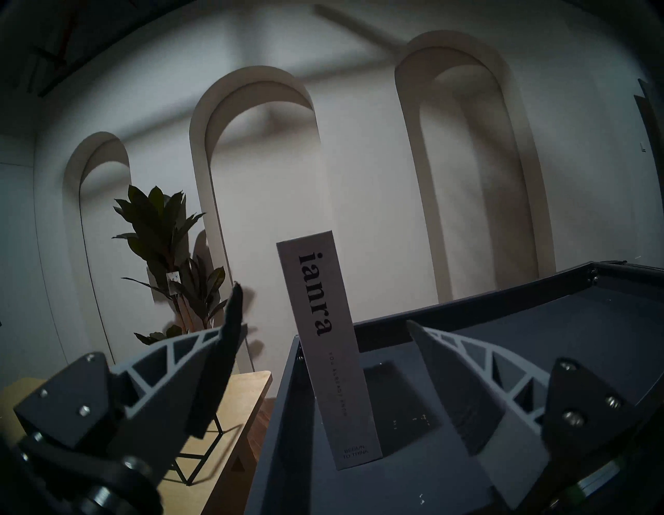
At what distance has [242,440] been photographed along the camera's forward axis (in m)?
0.389

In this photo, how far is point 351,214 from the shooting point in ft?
4.728

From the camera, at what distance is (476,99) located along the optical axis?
1.511m

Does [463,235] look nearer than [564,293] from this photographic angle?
No

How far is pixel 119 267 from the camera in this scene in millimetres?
1754

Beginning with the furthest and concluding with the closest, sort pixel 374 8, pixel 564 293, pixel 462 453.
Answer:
pixel 374 8, pixel 564 293, pixel 462 453

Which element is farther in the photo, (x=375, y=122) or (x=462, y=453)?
(x=375, y=122)

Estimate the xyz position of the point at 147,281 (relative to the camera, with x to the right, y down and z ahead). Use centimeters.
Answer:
(-133.6, 19.0, 174.0)

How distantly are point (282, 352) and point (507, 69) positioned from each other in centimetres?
242.5

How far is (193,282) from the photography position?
144.4 cm

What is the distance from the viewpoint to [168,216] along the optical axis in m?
1.285

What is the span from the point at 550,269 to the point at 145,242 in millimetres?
2372

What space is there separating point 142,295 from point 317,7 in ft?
7.737

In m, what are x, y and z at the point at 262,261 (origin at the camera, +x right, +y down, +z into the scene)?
(-0.443, 0.040, 1.689)

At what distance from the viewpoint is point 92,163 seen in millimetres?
1721

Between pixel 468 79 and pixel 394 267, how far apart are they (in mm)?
1388

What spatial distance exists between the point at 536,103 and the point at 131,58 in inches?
111.97

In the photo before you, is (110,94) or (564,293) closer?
(564,293)

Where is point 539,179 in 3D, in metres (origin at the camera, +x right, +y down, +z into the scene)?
(1.297, -0.468, 1.357)

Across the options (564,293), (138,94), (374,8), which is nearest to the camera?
(564,293)

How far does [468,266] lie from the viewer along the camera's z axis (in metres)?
1.588

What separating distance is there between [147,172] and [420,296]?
1.885 meters

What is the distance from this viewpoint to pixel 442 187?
61.77 inches
